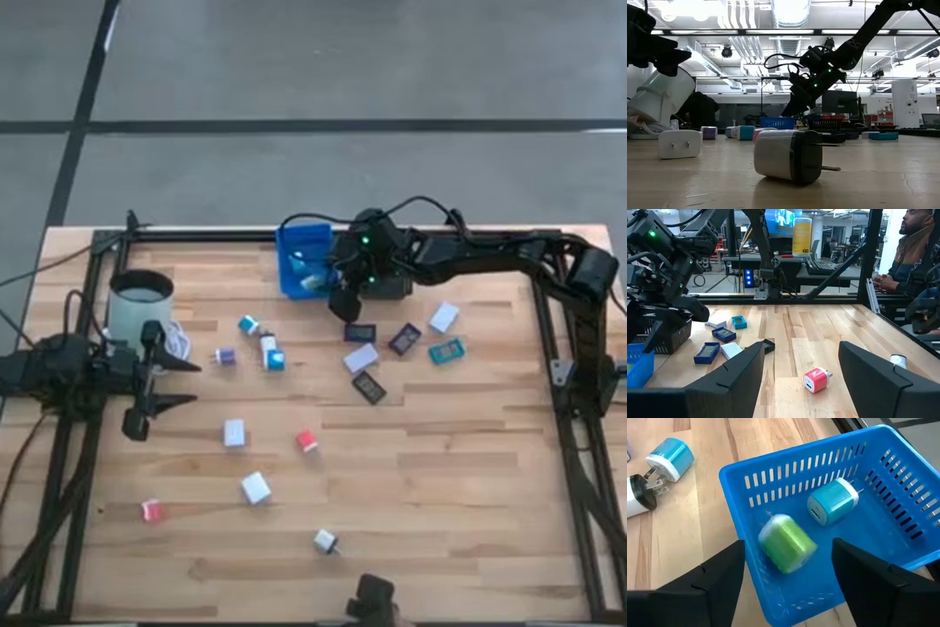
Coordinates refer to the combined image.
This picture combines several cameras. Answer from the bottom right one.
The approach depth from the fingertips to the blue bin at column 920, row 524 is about 52 mm.
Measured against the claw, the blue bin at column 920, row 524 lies right.
